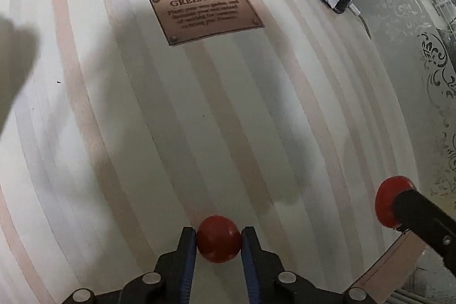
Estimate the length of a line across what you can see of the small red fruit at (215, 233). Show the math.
Actual size ~ 2.6 cm
Edge pixels: (207, 217), (228, 260)
Apparent size = sqrt((228 - 207)**2 + (260 - 217)**2) = 48 px
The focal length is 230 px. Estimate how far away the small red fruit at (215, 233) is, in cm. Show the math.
Distance = focal length * actual size / apparent size = 230 * 2.6 / 48 = 12.5 cm
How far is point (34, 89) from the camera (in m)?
0.113
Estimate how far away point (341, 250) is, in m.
0.166
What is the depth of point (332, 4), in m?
0.161
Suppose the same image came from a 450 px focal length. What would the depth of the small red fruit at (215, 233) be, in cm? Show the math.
Distance = focal length * actual size / apparent size = 450 * 2.6 / 48 = 24.4 cm
